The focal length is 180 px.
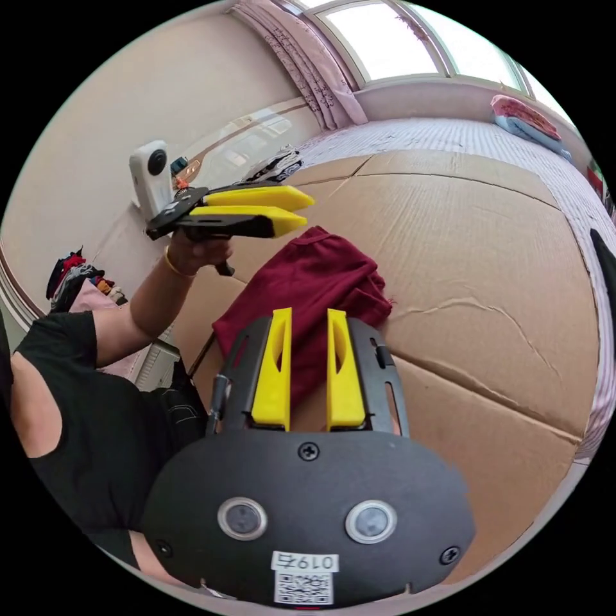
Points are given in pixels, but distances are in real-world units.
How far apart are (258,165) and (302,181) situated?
0.716 m

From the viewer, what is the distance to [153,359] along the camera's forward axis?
1289mm

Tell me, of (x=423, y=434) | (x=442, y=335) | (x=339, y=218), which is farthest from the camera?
(x=339, y=218)

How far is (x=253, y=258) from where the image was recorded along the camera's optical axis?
0.645m

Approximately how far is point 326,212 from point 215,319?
540 mm

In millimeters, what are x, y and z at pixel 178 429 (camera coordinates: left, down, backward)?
(389, 352, -384)

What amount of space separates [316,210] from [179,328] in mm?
761

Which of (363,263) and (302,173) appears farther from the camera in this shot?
(302,173)

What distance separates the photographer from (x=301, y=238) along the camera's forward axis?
0.467m

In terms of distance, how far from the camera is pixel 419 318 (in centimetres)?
26.6

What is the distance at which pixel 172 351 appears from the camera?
1.364 metres

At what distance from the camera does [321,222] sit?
22.03 inches

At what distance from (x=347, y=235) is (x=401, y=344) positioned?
335mm

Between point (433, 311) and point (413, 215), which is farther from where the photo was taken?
point (413, 215)

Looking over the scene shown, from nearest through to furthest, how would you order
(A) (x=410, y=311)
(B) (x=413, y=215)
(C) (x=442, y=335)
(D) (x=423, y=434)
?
1. (D) (x=423, y=434)
2. (C) (x=442, y=335)
3. (A) (x=410, y=311)
4. (B) (x=413, y=215)

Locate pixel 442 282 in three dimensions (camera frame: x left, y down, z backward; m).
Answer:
(-0.251, -0.057, -0.273)

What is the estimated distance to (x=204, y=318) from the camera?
23.45 inches

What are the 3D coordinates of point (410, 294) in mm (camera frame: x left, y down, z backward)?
(-190, -34, -295)

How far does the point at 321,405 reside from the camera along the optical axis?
0.268 m

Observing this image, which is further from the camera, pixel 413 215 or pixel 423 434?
pixel 413 215

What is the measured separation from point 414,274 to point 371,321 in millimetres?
137

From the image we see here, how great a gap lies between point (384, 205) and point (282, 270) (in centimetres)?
37.7

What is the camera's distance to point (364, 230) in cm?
44.2
